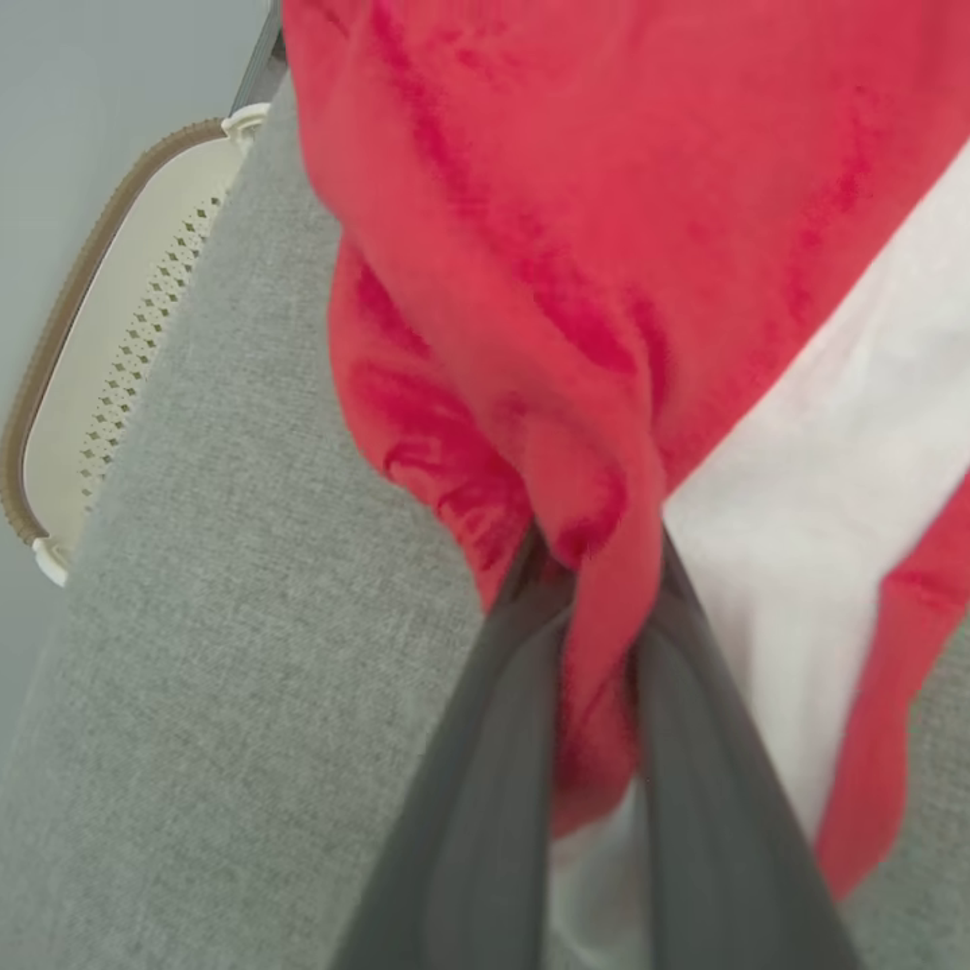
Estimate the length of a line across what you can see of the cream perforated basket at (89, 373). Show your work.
Physical size ≈ 29.6 cm
Opposite edges: (19, 537), (198, 121)
Size in pixels = √((198 − 19)² + (537 − 121)²) = 453 px
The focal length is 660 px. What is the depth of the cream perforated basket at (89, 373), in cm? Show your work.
Depth = focal length × physical size ÷ size in pixels = 660 × 29.6 ÷ 453 = 43.1 cm
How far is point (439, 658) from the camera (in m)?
0.123
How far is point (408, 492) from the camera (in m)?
0.131
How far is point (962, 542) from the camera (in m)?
0.107
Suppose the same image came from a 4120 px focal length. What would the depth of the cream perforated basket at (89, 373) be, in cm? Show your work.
Depth = focal length × physical size ÷ size in pixels = 4120 × 29.6 ÷ 453 = 269.2 cm
